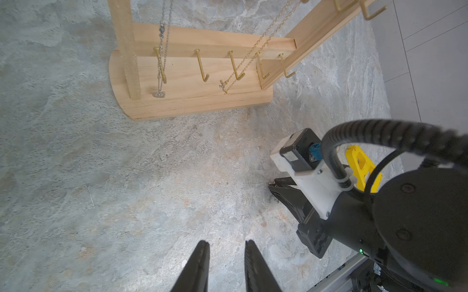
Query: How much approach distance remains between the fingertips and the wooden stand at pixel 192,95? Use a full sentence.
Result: The along-axis distance from the fingertips to the wooden stand at pixel 192,95 works out to 7.2 in.
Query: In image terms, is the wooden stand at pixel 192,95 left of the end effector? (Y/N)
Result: Y.
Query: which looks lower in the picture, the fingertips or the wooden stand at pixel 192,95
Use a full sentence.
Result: The fingertips are lower in the picture.
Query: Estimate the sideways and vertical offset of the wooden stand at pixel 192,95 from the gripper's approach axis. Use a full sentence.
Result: To center the wooden stand at pixel 192,95 on the tool axis, the gripper moves 2.0 in to the left and 2.0 in up.
